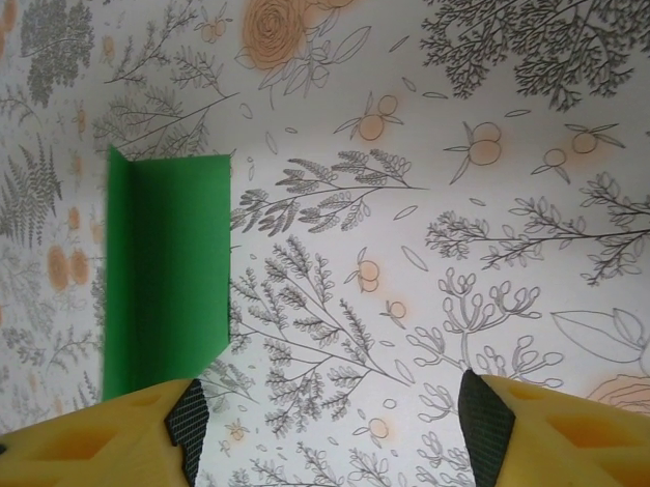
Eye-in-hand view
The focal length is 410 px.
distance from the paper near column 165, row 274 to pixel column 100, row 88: 14.8cm
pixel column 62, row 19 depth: 31.3cm
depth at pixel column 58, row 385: 37.0cm
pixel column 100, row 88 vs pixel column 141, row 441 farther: pixel column 100, row 88
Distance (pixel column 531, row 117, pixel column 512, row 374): 9.0cm
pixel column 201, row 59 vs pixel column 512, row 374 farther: pixel column 201, row 59
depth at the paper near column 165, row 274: 25.3cm
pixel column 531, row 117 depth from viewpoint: 13.3cm
